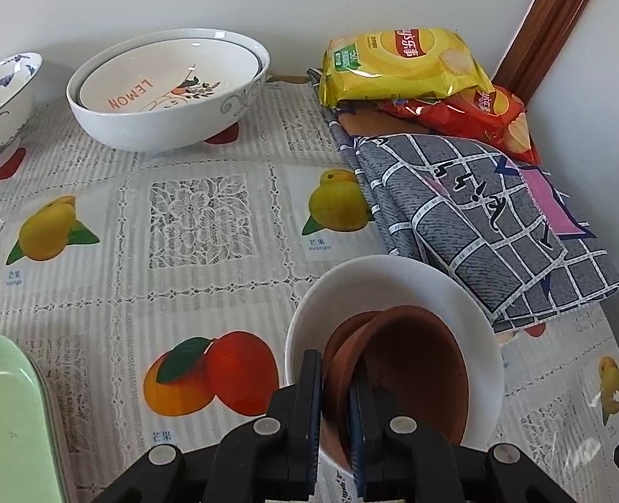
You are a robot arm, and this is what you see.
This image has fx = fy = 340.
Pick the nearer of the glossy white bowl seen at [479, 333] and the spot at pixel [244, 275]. The glossy white bowl seen at [479, 333]
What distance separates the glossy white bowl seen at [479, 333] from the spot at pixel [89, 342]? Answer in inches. 9.5in
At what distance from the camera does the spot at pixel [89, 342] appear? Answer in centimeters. 17.9cm
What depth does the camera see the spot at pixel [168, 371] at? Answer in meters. 0.182m
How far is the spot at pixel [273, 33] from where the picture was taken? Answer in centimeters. 36.6cm
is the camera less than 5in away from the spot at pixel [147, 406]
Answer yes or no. No
